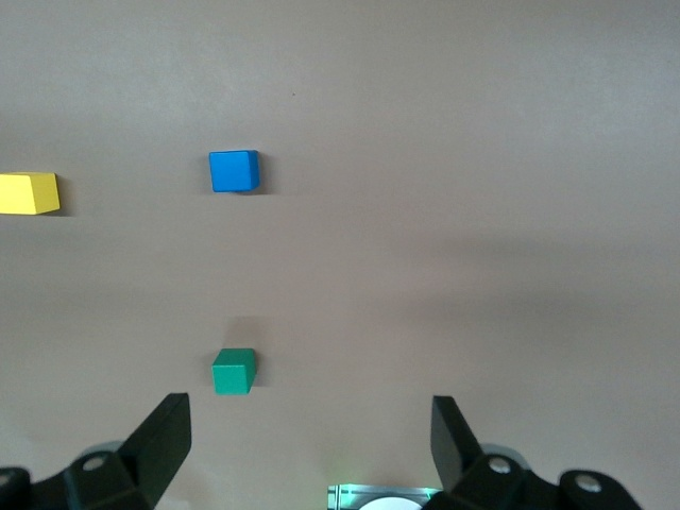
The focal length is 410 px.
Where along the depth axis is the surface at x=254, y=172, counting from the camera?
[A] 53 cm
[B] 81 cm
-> A
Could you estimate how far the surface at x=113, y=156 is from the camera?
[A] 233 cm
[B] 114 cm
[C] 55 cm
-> C
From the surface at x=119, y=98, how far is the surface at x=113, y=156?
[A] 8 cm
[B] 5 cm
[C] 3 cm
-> A
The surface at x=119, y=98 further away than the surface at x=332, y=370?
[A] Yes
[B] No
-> B
